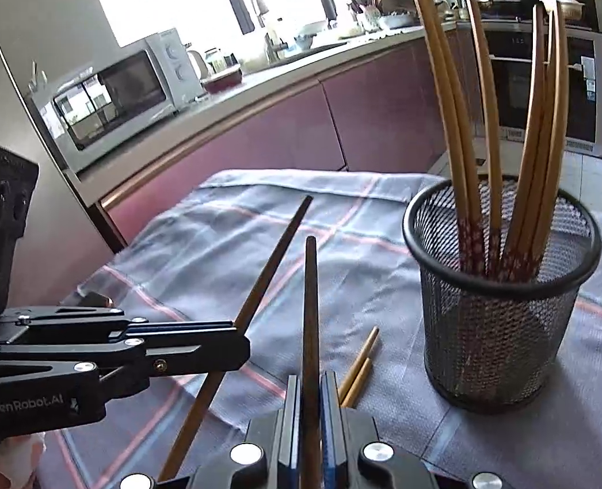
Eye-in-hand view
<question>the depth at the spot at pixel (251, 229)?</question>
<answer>0.383 meters</answer>
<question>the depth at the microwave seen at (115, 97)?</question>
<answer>0.775 meters</answer>
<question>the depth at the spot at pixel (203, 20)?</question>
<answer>1.375 meters</answer>
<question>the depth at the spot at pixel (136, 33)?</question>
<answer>1.152 meters</answer>
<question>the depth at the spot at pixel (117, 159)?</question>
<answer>0.669 meters</answer>
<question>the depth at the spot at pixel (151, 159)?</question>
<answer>0.691 meters</answer>
